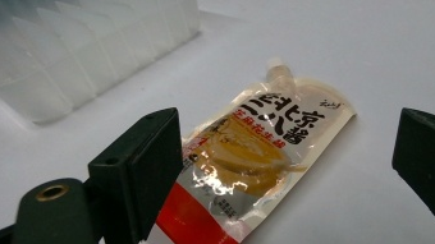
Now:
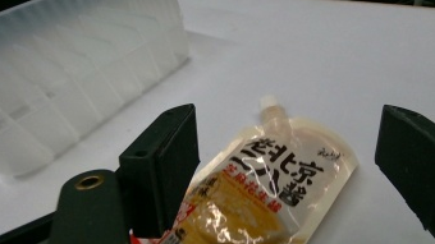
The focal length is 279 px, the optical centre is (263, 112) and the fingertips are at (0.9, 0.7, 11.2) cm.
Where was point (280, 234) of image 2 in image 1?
[284, 163]
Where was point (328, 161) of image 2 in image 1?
[329, 110]
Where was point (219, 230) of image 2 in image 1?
[229, 156]
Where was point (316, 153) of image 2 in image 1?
[318, 104]
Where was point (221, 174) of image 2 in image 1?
[231, 116]
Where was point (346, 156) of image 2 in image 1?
[345, 105]
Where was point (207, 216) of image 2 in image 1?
[218, 146]
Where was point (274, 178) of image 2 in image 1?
[279, 123]
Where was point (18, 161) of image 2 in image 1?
[37, 109]
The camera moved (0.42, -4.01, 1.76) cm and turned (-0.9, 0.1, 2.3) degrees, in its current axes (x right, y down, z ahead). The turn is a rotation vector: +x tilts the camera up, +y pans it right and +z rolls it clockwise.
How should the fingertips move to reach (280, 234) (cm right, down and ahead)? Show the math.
Same point in image 1: (284, 163)
Lens distortion: small
With the camera's turn undone = (284, 163) rotated by (0.9, -0.1, -2.3) degrees = (285, 158)
Shift in y = 158 − 234 = -76 px
Pixels from centre = 158 − 112 = 46 px
Depth = (focal length × move down − pixels from centre × move ahead) ÷ shift = (279 × (-4.01) − 46 × 1.76) ÷ (-76) = (-1118.79 − 80.96) ÷ (-76) = -1199.75 ÷ (-76) = 15.8 cm
Right of the camera = (x − centre x) × depth ÷ focal length = (280 − 263) × 15.8 ÷ 279 = 1.0 cm
Down from the camera = (y − centre y) × depth ÷ focal length = (234 − 112) × 15.8 ÷ 279 = 6.9 cm
Offset = (right, down, depth) − fingertips = (1.0, 6.9, 15.8) − (0.9, 0.7, 11.2) = (0.1, 6.2, 4.6) cm
Between the fingers? no
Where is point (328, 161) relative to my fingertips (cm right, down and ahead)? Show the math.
Same point in image 1: (329, 110)
Lens distortion: small
With the camera's turn undone = (329, 110) rotated by (0.9, -0.1, -2.3) degrees = (328, 103)
Shift in y = 103 − 161 = -58 px
Pixels from centre = 103 − 112 = -9 px
Depth = (focal length × move down − pixels from centre × move ahead) ÷ shift = (279 × (-4.01) − (-9) × 1.76) ÷ (-58) = (-1118.79 − (-15.84)) ÷ (-58) = -1102.95 ÷ (-58) = 19.0 cm
Right of the camera = (x − centre x) × depth ÷ focal length = (328 − 263) × 19.0 ÷ 279 = 4.4 cm
Down from the camera = (y − centre y) × depth ÷ focal length = (161 − 112) × 19.0 ÷ 279 = 3.3 cm
Offset = (right, down, depth) − fingertips = (4.4, 3.3, 19.0) − (0.9, 0.7, 11.2) = (3.5, 2.6, 7.8) cm
Between the fingers? no
